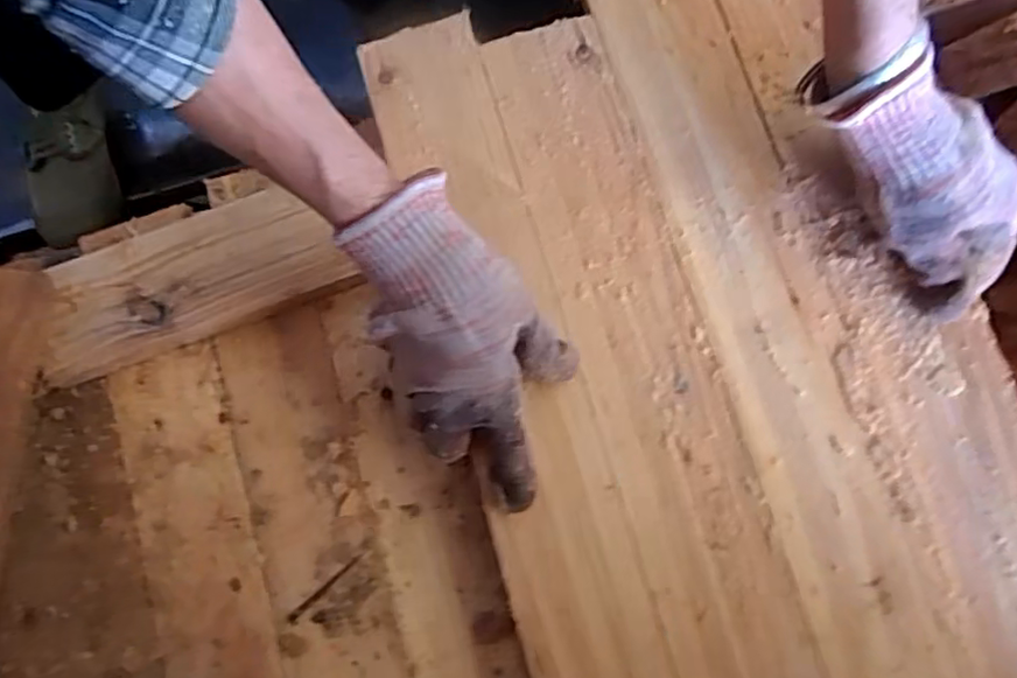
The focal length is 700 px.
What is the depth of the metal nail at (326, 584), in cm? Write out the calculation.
Edge pixels: (287, 623), (363, 552)
Physical span ≈ 6.2 cm
Span in pixels = √((363 - 287)² + (623 - 552)²) = 104 px
Depth = focal length · physical span / span in pixels = 700 · 6.2 / 104 = 41.7 cm
